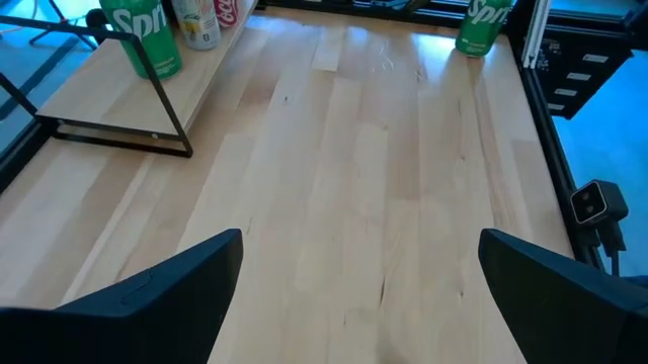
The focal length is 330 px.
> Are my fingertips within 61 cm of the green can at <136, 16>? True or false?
True
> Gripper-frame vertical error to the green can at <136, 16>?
11.5 cm up
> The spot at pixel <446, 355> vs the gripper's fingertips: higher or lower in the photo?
Lower
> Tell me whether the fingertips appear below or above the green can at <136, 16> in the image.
Below
